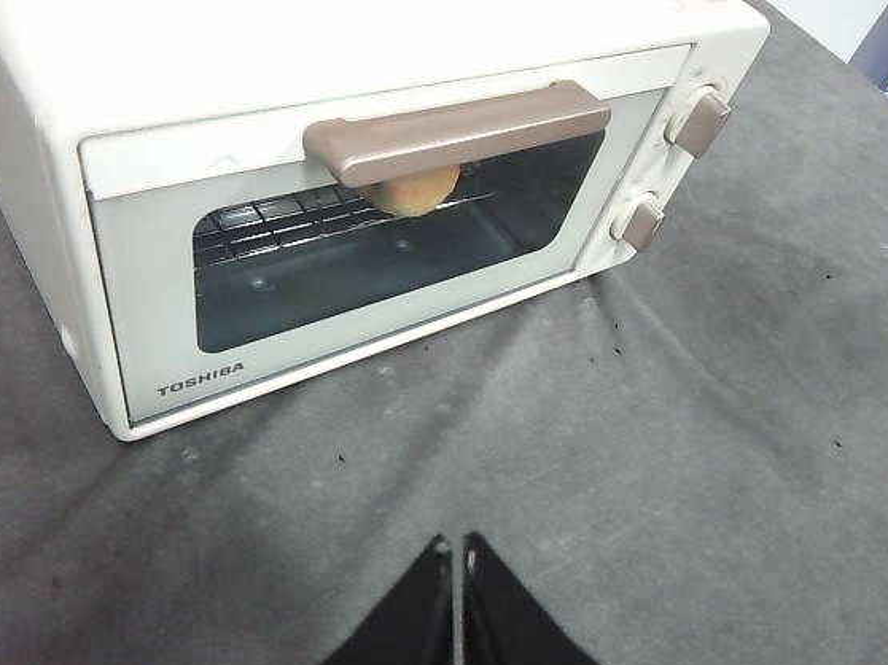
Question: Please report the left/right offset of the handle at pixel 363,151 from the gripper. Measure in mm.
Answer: 34 millimeters left, approximately.

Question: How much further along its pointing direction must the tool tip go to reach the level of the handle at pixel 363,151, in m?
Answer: About 0.156 meters along the axis.

